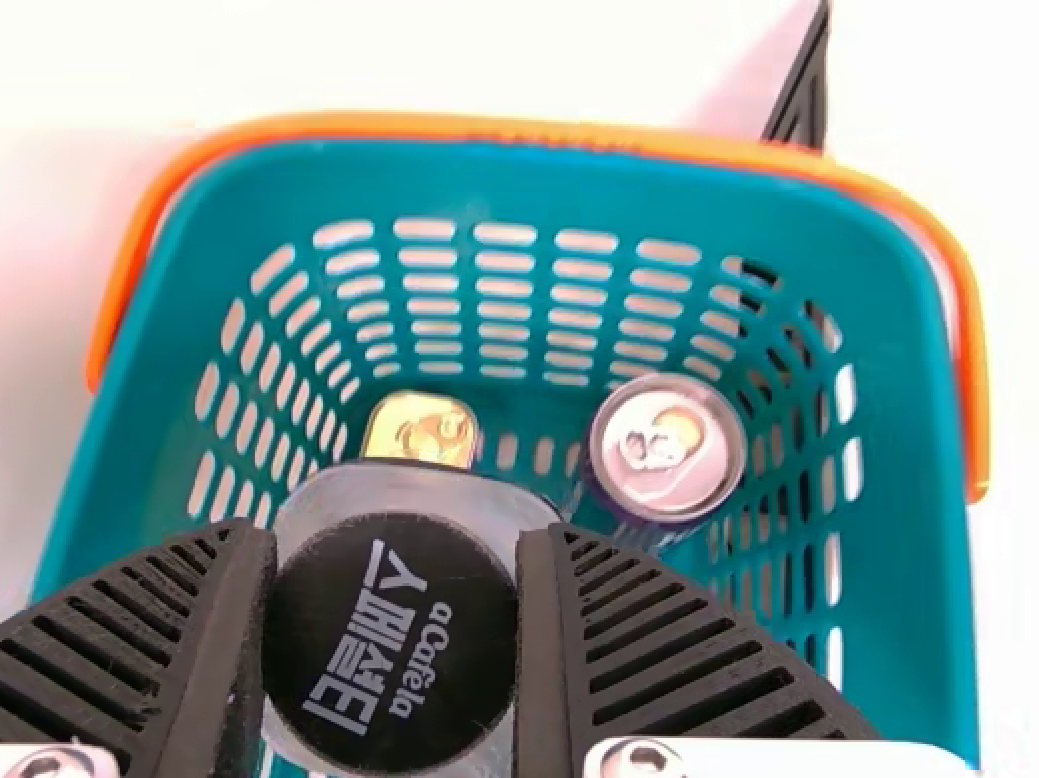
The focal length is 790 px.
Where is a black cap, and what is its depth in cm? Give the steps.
Pixel: (392, 622)
Opposite edges: (390, 514), (390, 774)
Apparent size = 774 - 514 = 260 px
Real size ≈ 3.7 cm
Distance from the camera = focal length × real size / apparent size = 790 × 3.7 / 260 = 11.2 cm
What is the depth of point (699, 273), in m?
0.33
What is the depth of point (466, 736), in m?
0.11
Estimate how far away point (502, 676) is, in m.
0.11
